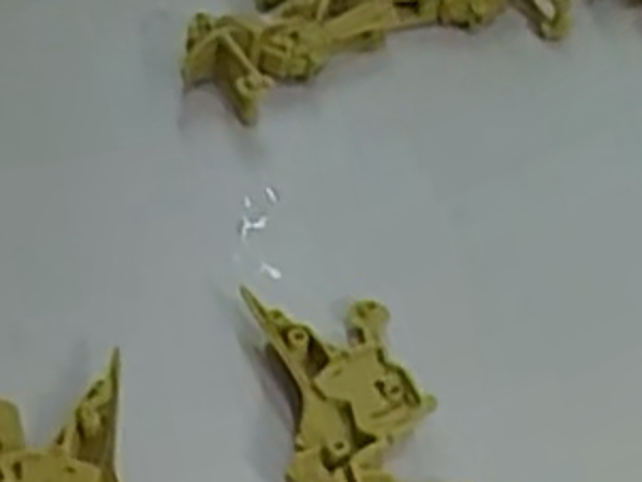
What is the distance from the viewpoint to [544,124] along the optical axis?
1.804ft

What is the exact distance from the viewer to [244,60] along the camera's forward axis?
1.740 ft

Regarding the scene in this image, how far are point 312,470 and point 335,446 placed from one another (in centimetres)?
1.2

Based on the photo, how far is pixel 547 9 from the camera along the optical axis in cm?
60.8

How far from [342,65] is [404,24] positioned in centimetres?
4.1

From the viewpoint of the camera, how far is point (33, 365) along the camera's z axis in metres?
0.673

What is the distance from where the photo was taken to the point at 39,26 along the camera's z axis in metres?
0.645

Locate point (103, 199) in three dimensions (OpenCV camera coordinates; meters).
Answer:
(-0.099, -0.019, 0.600)

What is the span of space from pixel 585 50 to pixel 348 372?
252 mm

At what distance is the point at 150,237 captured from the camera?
2.006 ft

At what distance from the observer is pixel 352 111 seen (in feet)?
1.859

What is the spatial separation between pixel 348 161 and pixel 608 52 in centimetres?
13.2

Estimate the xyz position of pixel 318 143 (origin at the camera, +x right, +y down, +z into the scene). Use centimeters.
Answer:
(-0.1, -4.1, 56.0)

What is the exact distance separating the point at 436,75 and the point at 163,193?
13.3 centimetres

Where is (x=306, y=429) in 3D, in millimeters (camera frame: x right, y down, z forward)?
(-4, 56, 388)

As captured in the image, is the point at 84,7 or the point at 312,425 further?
the point at 84,7

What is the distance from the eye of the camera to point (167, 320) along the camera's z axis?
645 mm

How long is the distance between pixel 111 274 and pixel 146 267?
0.063ft

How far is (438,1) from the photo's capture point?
1.933ft
